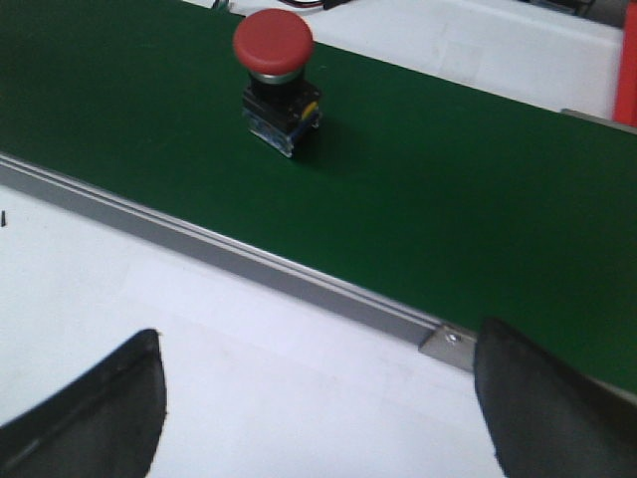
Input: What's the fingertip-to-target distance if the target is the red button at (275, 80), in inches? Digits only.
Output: 6.0
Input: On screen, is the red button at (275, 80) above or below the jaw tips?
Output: above
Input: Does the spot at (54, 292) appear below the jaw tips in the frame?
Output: no
